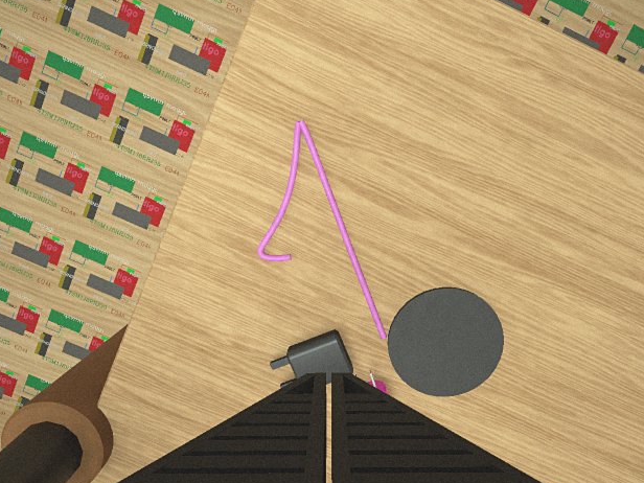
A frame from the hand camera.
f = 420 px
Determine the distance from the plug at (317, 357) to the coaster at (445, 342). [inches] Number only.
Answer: 4.4
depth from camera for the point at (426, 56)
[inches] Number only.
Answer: 12.6
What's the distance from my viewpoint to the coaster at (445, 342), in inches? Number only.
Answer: 14.1
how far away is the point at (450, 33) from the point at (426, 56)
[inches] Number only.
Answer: 0.9
